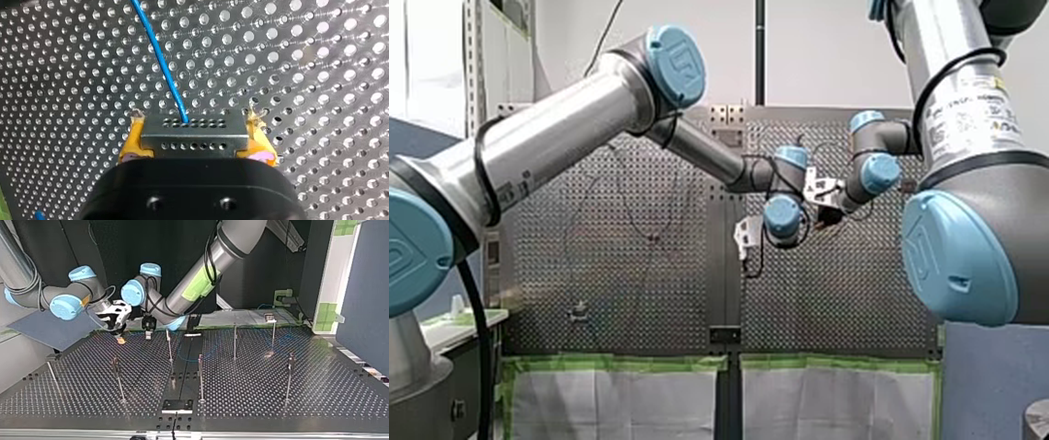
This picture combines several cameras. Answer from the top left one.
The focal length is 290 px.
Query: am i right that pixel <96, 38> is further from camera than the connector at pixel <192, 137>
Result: Yes
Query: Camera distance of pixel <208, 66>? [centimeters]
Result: 28.8 cm
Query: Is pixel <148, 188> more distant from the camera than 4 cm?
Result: Yes
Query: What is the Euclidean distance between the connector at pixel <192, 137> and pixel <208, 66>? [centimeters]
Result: 18.2 cm
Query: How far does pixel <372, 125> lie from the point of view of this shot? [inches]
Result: 10.1 in
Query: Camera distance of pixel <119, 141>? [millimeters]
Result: 364 mm
